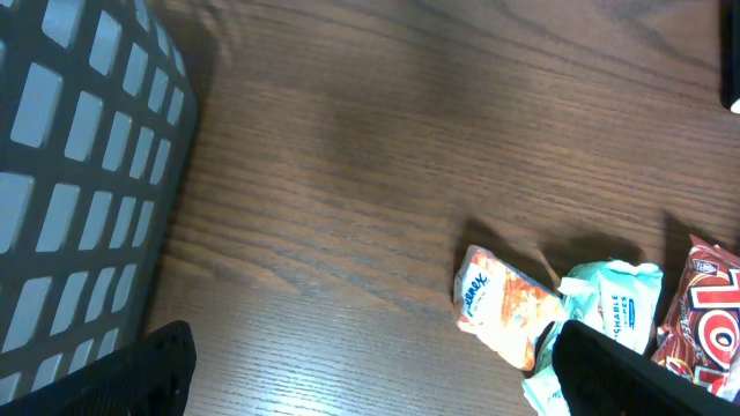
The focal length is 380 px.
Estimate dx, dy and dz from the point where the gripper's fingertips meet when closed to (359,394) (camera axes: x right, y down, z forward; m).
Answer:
(-0.009, 0.091, 0.155)

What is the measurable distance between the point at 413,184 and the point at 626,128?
16.2 centimetres

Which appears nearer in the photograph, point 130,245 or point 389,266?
point 130,245

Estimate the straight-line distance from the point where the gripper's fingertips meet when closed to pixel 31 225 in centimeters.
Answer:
12.8

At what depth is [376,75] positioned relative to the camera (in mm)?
273

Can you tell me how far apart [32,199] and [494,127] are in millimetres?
255

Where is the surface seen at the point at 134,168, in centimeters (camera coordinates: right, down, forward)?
(-12.2, -2.1, 19.1)

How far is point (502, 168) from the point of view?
267 mm

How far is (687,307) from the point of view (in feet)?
0.764

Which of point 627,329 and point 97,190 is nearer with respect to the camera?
point 97,190

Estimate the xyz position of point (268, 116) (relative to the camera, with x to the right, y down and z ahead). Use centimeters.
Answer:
(-7.5, -6.6, 26.8)

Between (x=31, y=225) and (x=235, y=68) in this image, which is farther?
(x=235, y=68)

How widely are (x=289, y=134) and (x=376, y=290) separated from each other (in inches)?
4.93

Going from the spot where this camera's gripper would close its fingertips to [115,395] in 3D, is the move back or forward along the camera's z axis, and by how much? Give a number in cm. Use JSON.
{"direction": "back", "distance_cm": 2.6}

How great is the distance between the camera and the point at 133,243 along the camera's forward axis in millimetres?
209

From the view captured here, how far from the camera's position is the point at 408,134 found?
0.269 metres

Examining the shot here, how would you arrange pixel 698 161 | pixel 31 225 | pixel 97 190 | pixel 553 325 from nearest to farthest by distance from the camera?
pixel 31 225 < pixel 97 190 < pixel 553 325 < pixel 698 161

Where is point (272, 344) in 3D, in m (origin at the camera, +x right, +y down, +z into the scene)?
(-0.068, 0.092, 0.252)

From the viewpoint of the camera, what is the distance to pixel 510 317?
218 mm

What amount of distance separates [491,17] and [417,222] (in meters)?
0.164

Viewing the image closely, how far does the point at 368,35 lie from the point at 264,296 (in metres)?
0.202

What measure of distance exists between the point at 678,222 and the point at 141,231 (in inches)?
14.00

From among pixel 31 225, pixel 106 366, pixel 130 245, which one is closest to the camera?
pixel 106 366

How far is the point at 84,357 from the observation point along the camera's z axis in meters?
0.185

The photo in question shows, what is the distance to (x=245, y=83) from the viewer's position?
27.0cm

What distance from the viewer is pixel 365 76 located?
0.894ft

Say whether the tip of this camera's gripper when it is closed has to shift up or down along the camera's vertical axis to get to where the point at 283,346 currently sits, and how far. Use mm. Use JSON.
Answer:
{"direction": "down", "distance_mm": 59}
